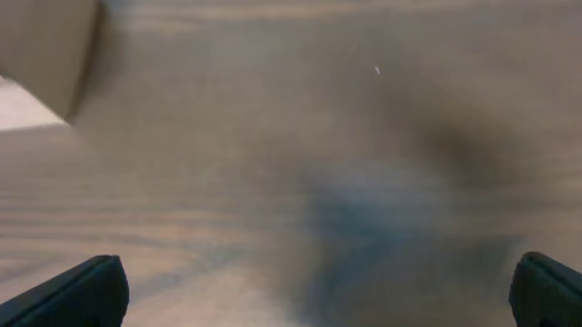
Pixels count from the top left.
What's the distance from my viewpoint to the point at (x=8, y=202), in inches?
10.7 inches, roughly.
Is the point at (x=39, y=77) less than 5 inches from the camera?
No.
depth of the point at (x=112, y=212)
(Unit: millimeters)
Approximately 260 millimeters.
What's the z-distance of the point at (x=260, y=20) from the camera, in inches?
It's roughly 12.5 inches from the lens.
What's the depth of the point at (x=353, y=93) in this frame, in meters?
Roughly 0.276 meters.
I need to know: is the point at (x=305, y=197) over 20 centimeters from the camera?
Yes.
